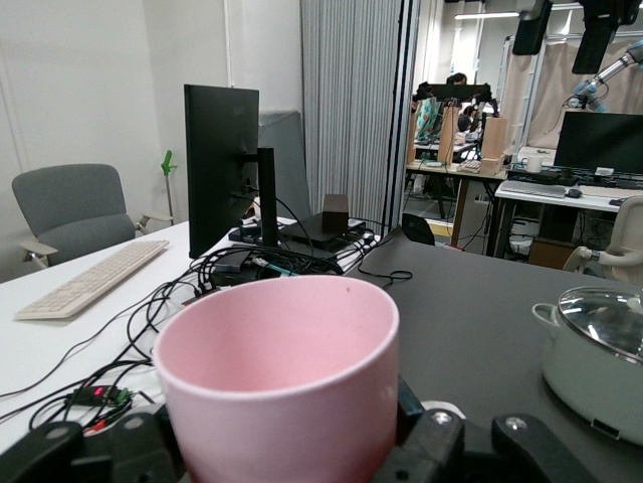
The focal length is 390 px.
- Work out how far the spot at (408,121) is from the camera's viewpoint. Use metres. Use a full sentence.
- The z-distance from the camera to the spot at (408,121) is 1.195 metres.
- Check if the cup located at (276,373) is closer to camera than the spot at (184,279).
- Yep
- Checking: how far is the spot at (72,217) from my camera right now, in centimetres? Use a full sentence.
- The range from the camera to the spot at (72,217) is 174.5 centimetres.
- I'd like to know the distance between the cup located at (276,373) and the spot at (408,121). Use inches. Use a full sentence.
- The vector from the cup located at (276,373) to the spot at (408,121) has a length of 46.2 inches.
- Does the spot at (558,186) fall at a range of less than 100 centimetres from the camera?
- Nope
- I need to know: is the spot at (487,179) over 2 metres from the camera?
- Yep
